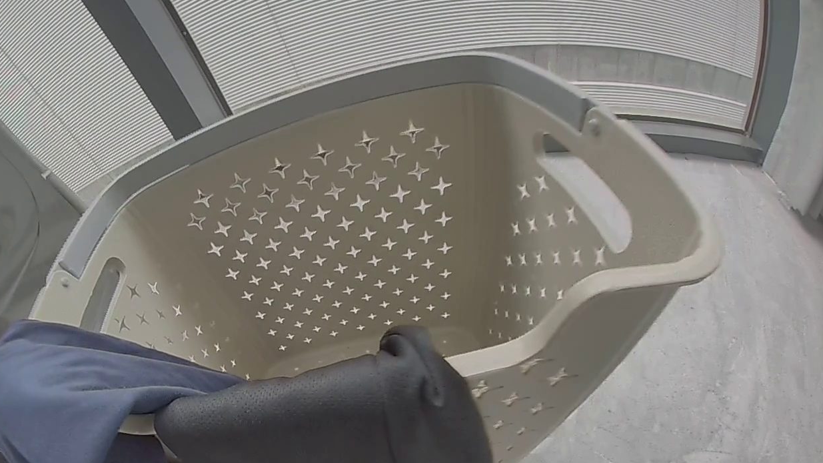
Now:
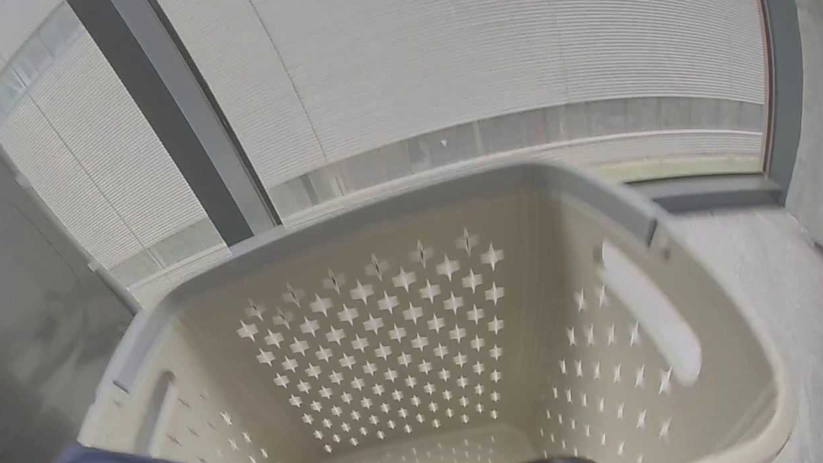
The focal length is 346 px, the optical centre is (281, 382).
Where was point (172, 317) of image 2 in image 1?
[120, 207]
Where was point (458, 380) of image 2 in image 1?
[409, 278]
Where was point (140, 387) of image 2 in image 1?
[88, 272]
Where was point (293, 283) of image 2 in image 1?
[240, 172]
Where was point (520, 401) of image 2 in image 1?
[470, 302]
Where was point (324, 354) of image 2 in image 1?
[274, 247]
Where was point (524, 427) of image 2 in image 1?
[474, 329]
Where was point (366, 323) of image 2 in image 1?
[314, 216]
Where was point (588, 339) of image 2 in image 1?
[530, 227]
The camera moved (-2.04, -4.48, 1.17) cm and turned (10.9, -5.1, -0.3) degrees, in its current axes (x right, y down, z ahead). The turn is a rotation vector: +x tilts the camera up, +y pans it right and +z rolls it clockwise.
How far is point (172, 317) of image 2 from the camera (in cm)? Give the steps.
Same point in image 1: (120, 207)
Lens distortion: too large to triangulate
Estimated depth: about 30.9 cm
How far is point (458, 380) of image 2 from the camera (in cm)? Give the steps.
Same point in image 1: (409, 278)
Lens distortion: too large to triangulate
Estimated depth: about 37.6 cm
